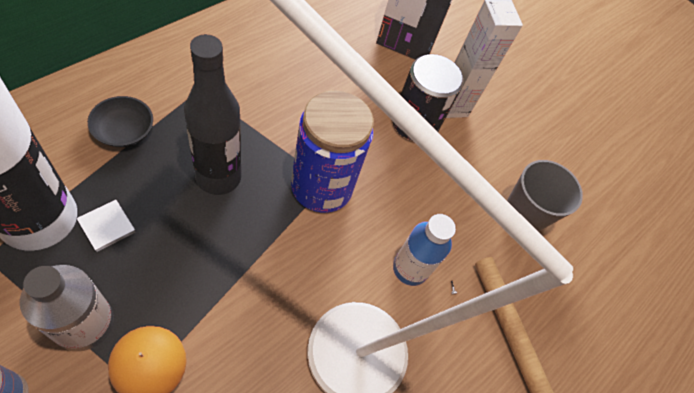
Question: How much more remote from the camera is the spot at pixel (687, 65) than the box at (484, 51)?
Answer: 11 inches

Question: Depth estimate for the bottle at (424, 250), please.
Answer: 23 inches

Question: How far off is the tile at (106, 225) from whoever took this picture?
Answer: 24 inches

